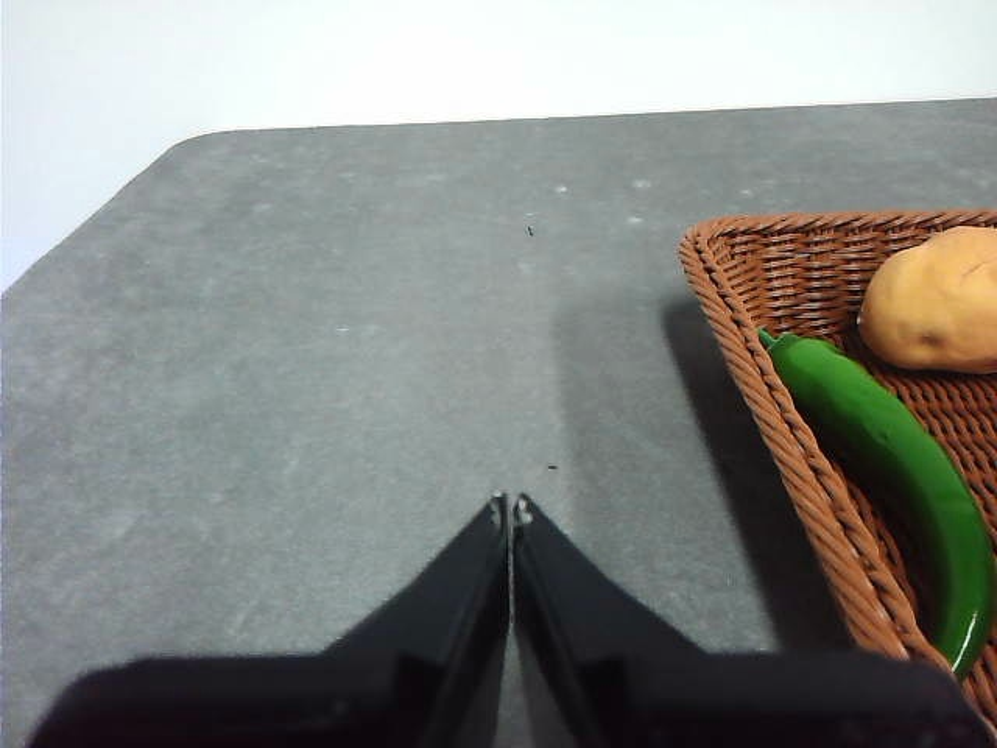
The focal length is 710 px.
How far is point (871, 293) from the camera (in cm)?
32.1
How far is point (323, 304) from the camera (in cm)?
43.1
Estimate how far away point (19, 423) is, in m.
0.346
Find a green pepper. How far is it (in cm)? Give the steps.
Pixel: (896, 458)
Opposite edges: (871, 499), (947, 456)
Apparent size = sqrt((947 - 871)**2 + (499 - 456)**2) = 87 px
Real size ~ 3.1 cm
Distance from the camera = focal length * real size / apparent size = 710 * 3.1 / 87 = 25.3 cm
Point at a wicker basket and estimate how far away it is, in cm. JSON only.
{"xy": [745, 345], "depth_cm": 26.7}
